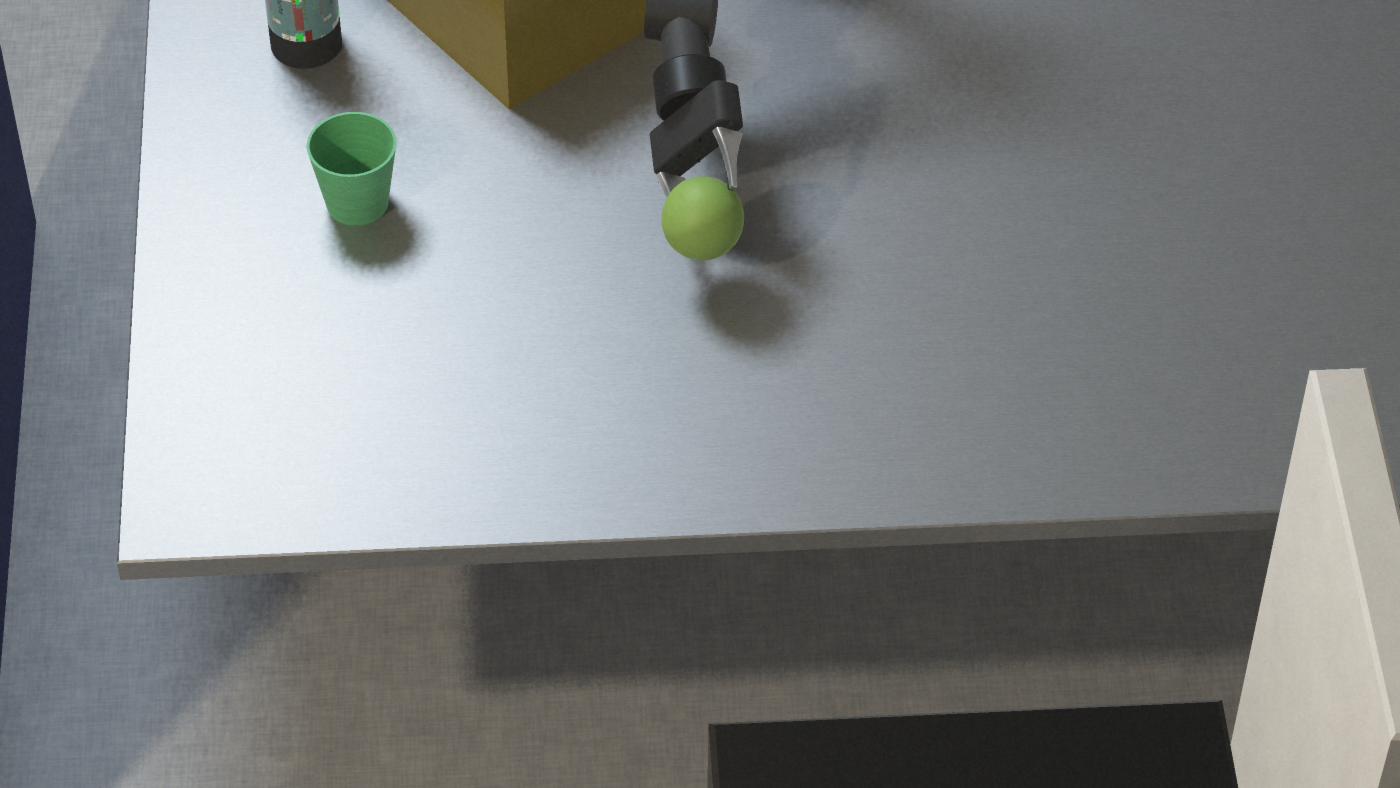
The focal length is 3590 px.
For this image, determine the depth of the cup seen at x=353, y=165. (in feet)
~12.0 feet
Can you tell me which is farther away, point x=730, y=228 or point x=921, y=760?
Point x=730, y=228
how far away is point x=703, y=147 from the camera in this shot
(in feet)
~11.7 feet
